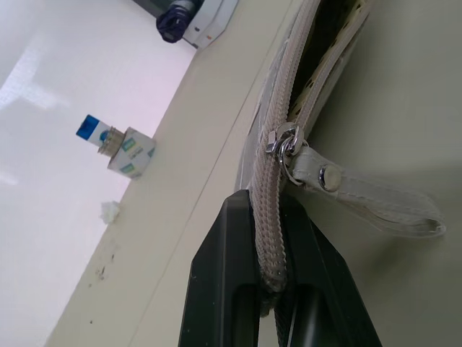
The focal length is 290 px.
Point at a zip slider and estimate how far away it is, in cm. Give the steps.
Pixel: (286, 140)
Endpoints: (283, 174), (289, 122)
Size in the image = √((289 - 283)² + (174 - 122)²) = 52 px
True size ≈ 1.4 cm
Distance from the camera = focal length · true size / size in the image = 290 · 1.4 / 52 = 7.8 cm
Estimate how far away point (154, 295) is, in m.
0.262
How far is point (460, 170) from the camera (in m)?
0.091
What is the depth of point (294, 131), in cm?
7.5
